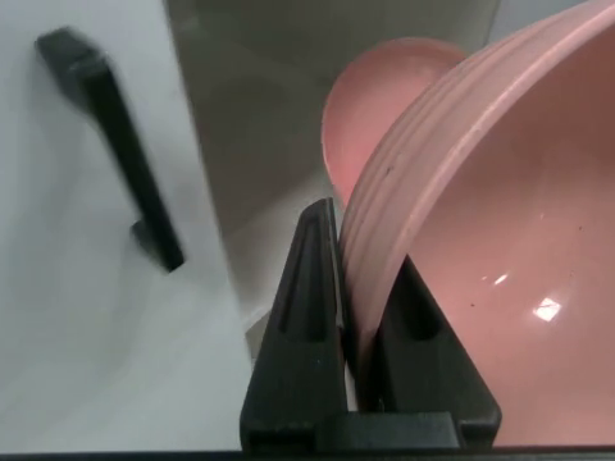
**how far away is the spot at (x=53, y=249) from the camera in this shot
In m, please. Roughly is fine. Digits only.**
0.18

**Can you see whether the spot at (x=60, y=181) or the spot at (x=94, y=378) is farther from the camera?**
spot at (x=94, y=378)

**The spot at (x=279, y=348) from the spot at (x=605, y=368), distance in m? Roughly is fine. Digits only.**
0.14

